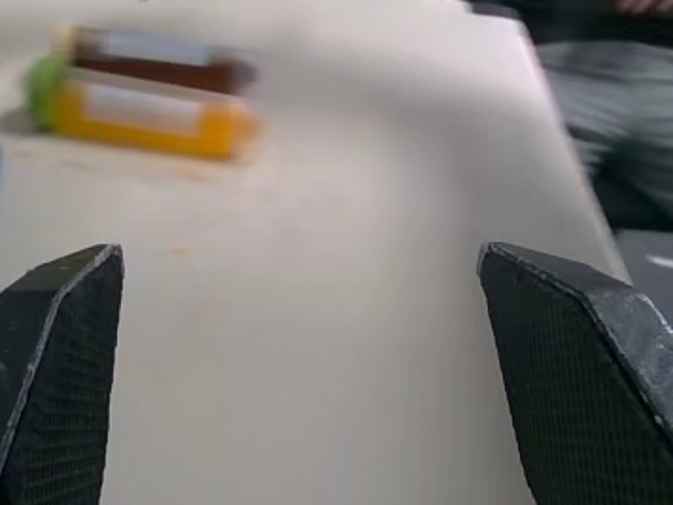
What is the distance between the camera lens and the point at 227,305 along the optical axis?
10.66 inches

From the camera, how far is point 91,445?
8.3cm

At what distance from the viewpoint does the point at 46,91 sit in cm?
33.4

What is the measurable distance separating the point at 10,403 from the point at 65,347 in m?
0.013

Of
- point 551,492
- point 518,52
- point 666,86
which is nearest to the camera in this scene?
point 551,492

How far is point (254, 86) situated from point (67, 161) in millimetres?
134

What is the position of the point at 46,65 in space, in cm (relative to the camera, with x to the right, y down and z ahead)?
(-13.8, -8.9, 33.6)

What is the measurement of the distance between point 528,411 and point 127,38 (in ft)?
1.167

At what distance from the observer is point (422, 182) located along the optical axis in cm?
36.7

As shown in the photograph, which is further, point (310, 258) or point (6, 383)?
point (310, 258)

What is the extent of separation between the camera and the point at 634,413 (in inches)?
2.71

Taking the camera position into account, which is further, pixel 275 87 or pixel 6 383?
pixel 275 87

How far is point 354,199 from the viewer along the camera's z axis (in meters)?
0.344

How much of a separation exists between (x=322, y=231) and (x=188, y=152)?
8.2cm

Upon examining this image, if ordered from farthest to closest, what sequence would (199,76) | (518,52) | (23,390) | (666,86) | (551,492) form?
(666,86)
(518,52)
(199,76)
(551,492)
(23,390)

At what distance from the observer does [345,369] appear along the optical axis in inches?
9.98

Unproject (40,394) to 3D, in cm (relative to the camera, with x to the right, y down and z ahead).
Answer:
(-2.7, 1.3, 6.7)

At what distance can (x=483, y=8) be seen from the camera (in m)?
0.632

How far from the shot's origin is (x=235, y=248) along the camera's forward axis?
0.300m

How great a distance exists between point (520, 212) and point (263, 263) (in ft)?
0.433

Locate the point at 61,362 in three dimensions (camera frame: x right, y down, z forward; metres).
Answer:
(-0.028, 0.011, 0.074)

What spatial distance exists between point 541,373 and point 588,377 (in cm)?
1.2
